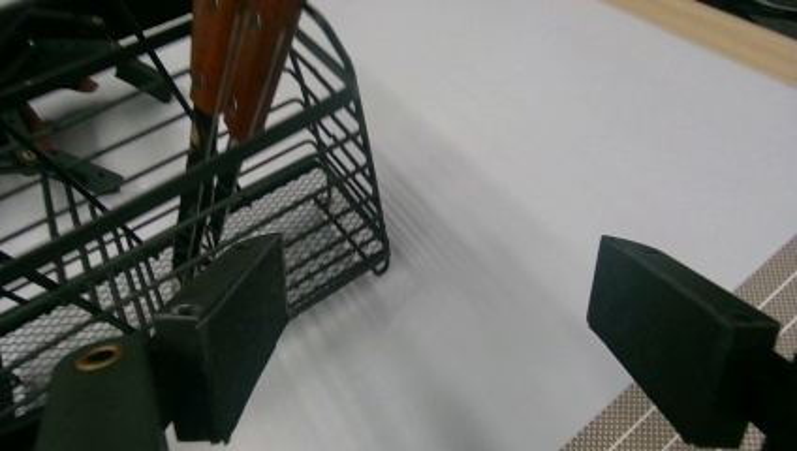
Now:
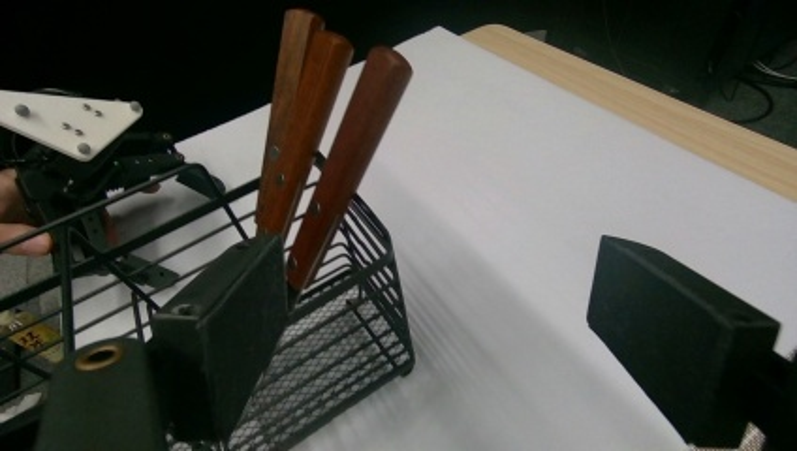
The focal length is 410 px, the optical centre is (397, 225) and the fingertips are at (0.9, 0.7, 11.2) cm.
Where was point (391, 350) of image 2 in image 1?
[364, 246]
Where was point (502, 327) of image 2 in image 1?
[487, 224]
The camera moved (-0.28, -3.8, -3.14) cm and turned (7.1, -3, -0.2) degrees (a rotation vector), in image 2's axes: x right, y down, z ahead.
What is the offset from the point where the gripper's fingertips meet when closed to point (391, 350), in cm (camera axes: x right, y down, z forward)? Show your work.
Same point in image 1: (364, 246)
Lens distortion: small
With the camera's turn undone = (364, 246) rotated by (-7.1, 3, 0.2) degrees = (385, 297)
Parallax in y = 297 - 350 = -53 px
Pixels from centre = 297 - 225 = 72 px
Depth = (focal length * move down - pixels from centre * move ahead) / parallax = (410 * (-3.8) - 72 * (-3.14)) / (-53) = (-1558 - (-226.08)) / (-53) = -1331.92 / (-53) = 25.1 cm
Right of the camera = (x - centre x) * depth / focal length = (391 - 397) * 25.1 / 410 = -0.4 cm
Down from the camera = (y - centre y) * depth / focal length = (350 - 225) * 25.1 / 410 = 7.7 cm
From the fingertips = (right, down, depth) - fingertips = (-0.4, 7.7, 25.1) - (0.9, 0.7, 11.2) = (-1.3, 7.0, 13.9) cm
Between the fingers? no
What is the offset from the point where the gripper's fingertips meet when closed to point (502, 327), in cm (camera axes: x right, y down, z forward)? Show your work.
Same point in image 1: (487, 224)
Lens distortion: small
With the camera's turn undone = (487, 224) rotated by (-7.1, 3, 0.2) degrees = (510, 276)
Parallax in y = 276 - 327 = -51 px
Pixels from centre = 276 - 225 = 51 px
Depth = (focal length * move down - pixels from centre * move ahead) / parallax = (410 * (-3.8) - 51 * (-3.14)) / (-51) = (-1558 - (-160.14)) / (-51) = -1397.86 / (-51) = 27.4 cm
Right of the camera = (x - centre x) * depth / focal length = (502 - 397) * 27.4 / 410 = 7.0 cm
Down from the camera = (y - centre y) * depth / focal length = (327 - 225) * 27.4 / 410 = 6.8 cm
From the fingertips = (right, down, depth) - fingertips = (7.0, 6.8, 27.4) - (0.9, 0.7, 11.2) = (6.1, 6.1, 16.2) cm
Between the fingers? no
